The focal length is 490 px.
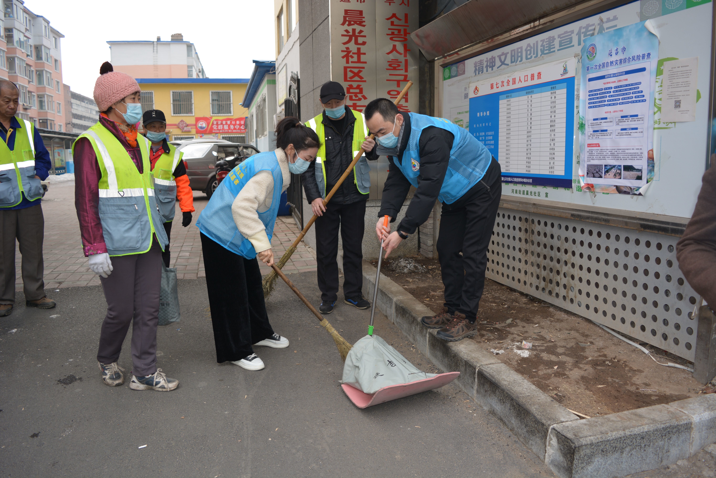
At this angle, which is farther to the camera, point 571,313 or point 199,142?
point 199,142

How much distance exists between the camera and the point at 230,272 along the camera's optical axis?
335 centimetres

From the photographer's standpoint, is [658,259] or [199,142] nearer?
[658,259]

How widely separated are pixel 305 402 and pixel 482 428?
3.43 feet

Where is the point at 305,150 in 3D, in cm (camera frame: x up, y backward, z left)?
(58, -322, 34)

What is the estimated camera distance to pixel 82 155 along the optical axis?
2801mm

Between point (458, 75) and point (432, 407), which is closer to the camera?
point (432, 407)

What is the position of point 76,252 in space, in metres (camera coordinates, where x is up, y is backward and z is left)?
(-0.20, -7.27, 4.15)

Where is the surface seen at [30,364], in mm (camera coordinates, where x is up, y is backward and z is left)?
(-895, -3508, 2333)

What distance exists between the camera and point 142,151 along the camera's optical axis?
311 centimetres

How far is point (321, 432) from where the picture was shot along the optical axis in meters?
2.65

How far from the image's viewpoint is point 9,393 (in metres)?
3.09

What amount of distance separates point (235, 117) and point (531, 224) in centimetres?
3958

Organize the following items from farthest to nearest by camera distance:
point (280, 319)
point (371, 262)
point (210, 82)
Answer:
1. point (210, 82)
2. point (371, 262)
3. point (280, 319)

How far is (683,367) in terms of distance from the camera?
2922 millimetres

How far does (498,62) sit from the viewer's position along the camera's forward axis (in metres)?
4.47

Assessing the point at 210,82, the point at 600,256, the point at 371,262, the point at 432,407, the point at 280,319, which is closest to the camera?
the point at 432,407

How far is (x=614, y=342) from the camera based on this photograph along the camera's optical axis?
337 cm

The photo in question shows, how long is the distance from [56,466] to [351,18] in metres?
5.03

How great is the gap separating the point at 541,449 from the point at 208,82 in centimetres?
4183

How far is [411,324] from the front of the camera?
3895 mm

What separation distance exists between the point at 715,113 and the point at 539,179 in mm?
1492

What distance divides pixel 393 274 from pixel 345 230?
968 mm
